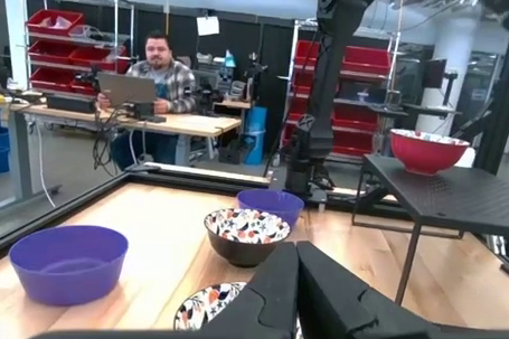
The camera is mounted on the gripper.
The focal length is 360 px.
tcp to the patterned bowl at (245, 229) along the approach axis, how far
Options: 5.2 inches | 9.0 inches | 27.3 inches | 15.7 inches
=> 15.7 inches
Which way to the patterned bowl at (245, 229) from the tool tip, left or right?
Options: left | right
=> left
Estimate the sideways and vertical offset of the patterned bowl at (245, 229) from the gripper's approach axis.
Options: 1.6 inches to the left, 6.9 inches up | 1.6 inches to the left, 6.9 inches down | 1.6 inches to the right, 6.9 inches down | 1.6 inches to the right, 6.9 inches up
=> 1.6 inches to the left, 6.9 inches down
